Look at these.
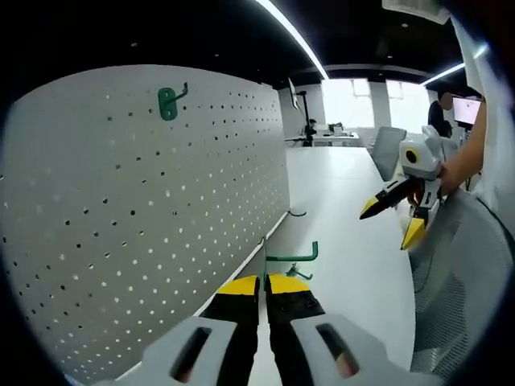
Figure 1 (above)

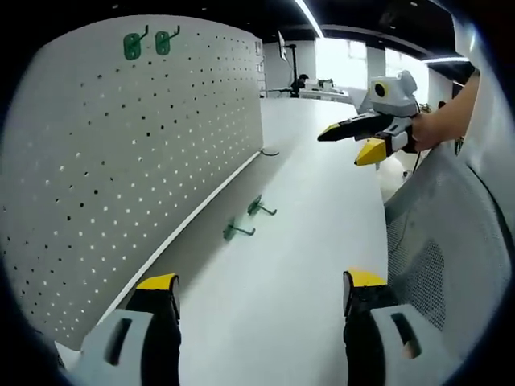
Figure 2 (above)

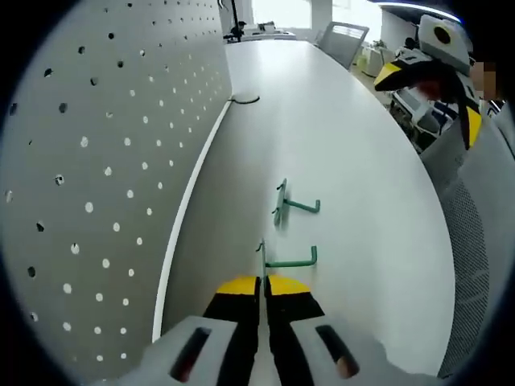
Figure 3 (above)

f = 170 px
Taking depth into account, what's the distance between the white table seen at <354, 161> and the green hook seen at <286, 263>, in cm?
15.5 centimetres
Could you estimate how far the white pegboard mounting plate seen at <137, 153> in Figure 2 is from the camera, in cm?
17.9 centimetres
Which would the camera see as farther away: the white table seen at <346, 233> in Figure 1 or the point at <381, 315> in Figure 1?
the white table seen at <346, 233> in Figure 1
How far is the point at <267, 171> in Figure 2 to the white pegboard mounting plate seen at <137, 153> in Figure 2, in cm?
30.5 centimetres
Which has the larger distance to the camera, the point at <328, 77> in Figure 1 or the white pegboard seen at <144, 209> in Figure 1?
the point at <328, 77> in Figure 1
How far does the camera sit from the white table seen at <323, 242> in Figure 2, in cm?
24.7 centimetres
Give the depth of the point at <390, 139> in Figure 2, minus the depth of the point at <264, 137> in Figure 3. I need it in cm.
-8.1 centimetres
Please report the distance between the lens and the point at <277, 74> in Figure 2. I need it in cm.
407.9 centimetres
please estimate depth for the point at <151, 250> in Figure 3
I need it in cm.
11.8 centimetres
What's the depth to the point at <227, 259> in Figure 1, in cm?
29.3 centimetres
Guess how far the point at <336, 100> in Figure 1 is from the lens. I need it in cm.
425.2 centimetres
